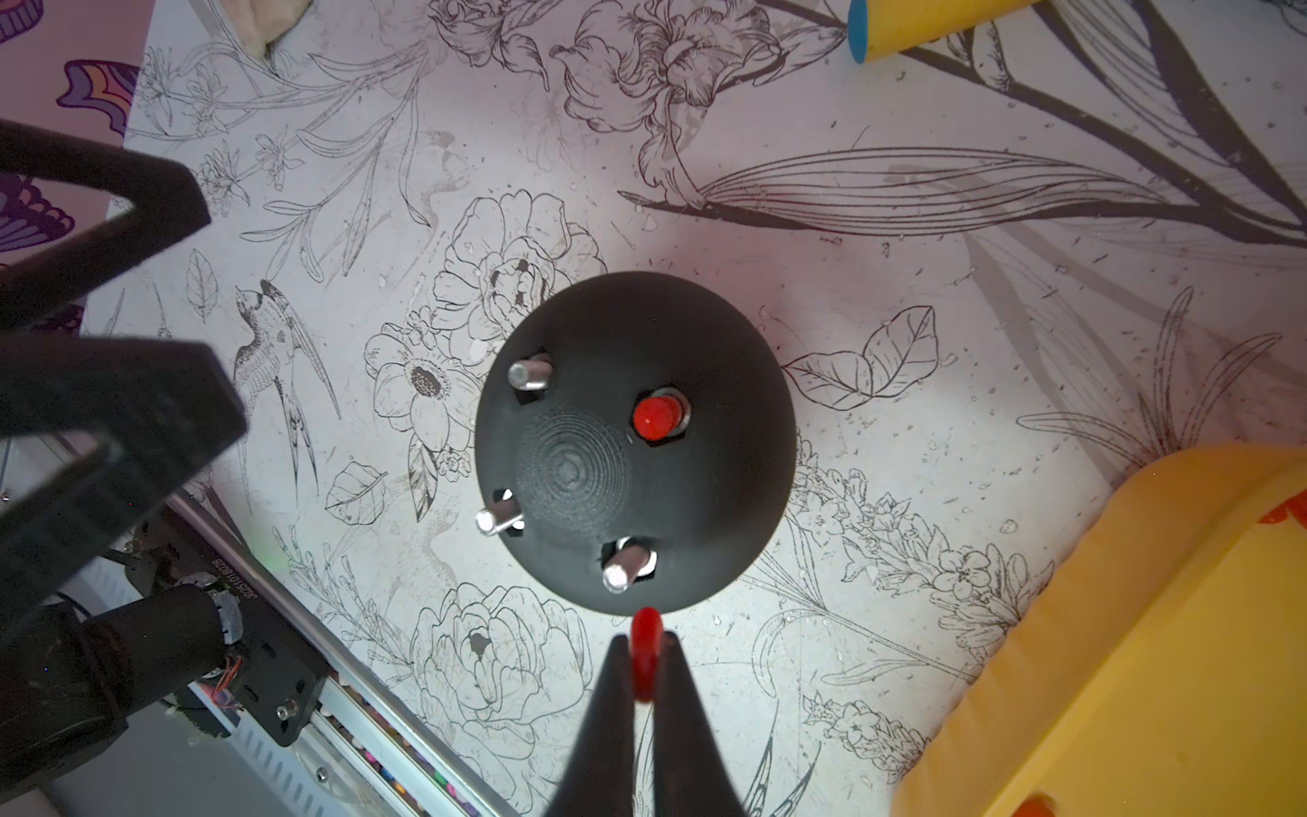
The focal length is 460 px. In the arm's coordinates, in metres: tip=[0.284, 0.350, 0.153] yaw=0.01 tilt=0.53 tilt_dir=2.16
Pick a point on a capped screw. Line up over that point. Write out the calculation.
Capped screw: at (659, 417)
Spot straight below the gripper: (644, 663)
Offset right in the picture ≈ -0.003 m
Offset up in the picture ≈ 0.046 m
Picture right, in the arm's axes = (cos(yaw), sin(yaw)) = (cos(0.01), sin(0.01)) = (1.000, 0.010)
Picture up, in the arm's axes = (-sin(yaw), cos(yaw)) = (-0.010, 1.000)
Move = offset right × picture right + offset up × picture up = -0.003 × (1.000, 0.010) + 0.046 × (-0.010, 1.000) = (-0.003, 0.046) m
Goal = tip + move = (0.284, 0.350) + (-0.003, 0.046) = (0.281, 0.396) m
Distance to move = √((-0.003)² + 0.046²) = 0.046 m
Lined up before moving (within 0.02 m)? 0.046 ≥ 0.02, so no
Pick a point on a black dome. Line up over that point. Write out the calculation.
Black dome: at (707, 495)
Spot straight below the gripper: (644, 663)
Offset right in the picture ≈ 0.007 m
Offset up in the picture ≈ 0.026 m
Picture right, in the arm's axes = (cos(yaw), sin(yaw)) = (cos(0.01), sin(0.01)) = (1.000, 0.010)
Picture up, in the arm's axes = (-sin(yaw), cos(yaw)) = (-0.010, 1.000)
Move = offset right × picture right + offset up × picture up = 0.007 × (1.000, 0.010) + 0.026 × (-0.010, 1.000) = (0.007, 0.026) m
Goal = tip + move = (0.284, 0.350) + (0.007, 0.026) = (0.291, 0.376) m
Distance to move = √(0.007² + 0.026²) = 0.027 m
Lined up before moving (within 0.02 m)? 0.027 ≥ 0.02, so no
